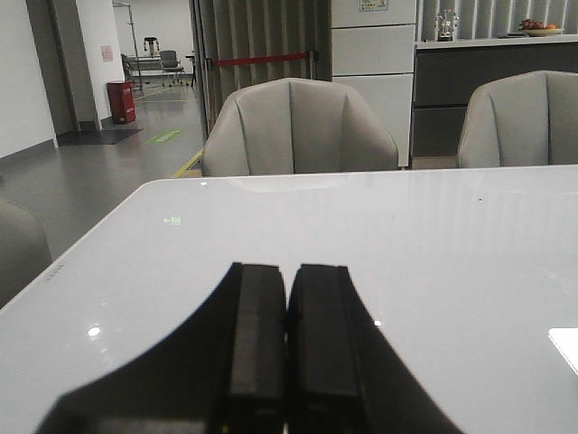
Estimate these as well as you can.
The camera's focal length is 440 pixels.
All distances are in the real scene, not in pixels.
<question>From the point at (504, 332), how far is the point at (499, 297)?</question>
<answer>6.1 centimetres</answer>
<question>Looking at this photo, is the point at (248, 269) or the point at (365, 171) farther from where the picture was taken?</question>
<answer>the point at (365, 171)</answer>
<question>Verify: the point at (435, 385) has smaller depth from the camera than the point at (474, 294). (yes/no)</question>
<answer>yes</answer>
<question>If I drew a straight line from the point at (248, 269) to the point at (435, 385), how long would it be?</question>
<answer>30.1 centimetres</answer>
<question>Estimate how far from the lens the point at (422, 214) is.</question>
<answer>68.0 centimetres</answer>
